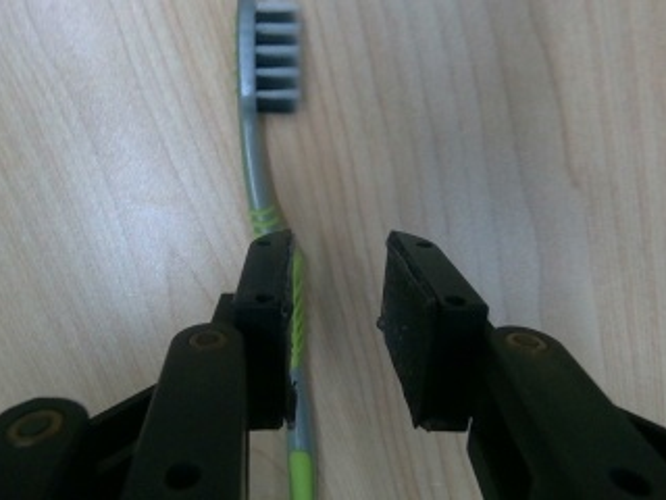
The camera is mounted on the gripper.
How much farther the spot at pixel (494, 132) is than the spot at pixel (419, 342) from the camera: 6.1 cm.
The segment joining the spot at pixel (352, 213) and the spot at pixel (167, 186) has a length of 5.7 cm.
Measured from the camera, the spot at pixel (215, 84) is 12.7 cm away.
